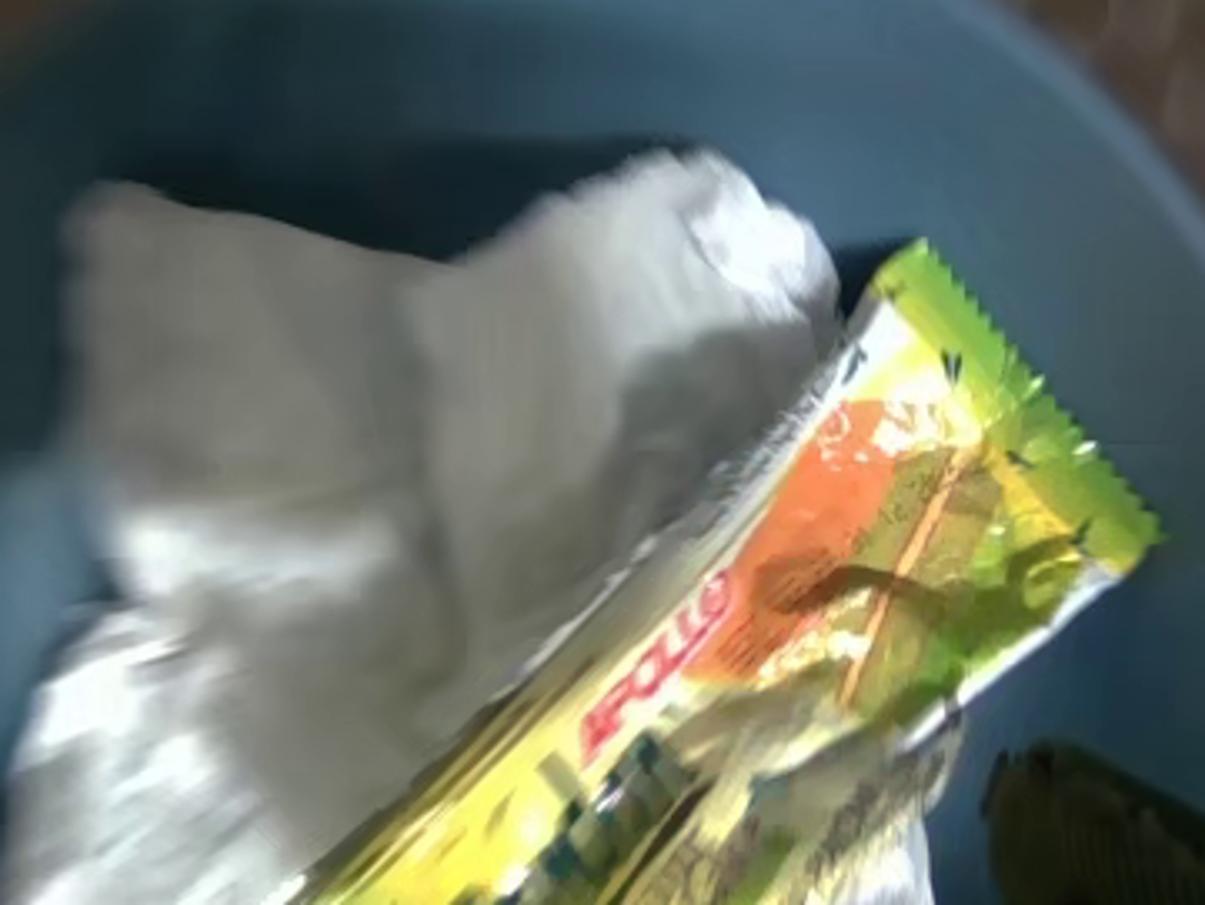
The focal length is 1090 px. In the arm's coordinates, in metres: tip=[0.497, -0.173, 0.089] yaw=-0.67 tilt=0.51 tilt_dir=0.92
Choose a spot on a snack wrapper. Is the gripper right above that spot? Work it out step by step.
Snack wrapper: pixel (595, 866)
Going straight down, the gripper lands at: (471, 695)
Offset right in the picture ≈ 0.016 m
Offset up in the picture ≈ -0.022 m
Picture right, in the arm's axes = (cos(yaw), sin(yaw)) = (cos(-0.67), sin(-0.67)) = (0.784, -0.621)
Picture up, in the arm's axes = (-sin(yaw), cos(yaw)) = (0.621, 0.784)
Move = offset right × picture right + offset up × picture up = 0.016 × (0.784, -0.621) + (-0.022) × (0.621, 0.784) = (-0.001, -0.027) m
Goal = tip + move = (0.497, -0.173) + (-0.001, -0.027) = (0.496, -0.200) m
Length of the move = √((-0.001)² + (-0.027)²) = 0.027 m
Lined up (within 0.02 m)? 0.027 ≥ 0.02, so no
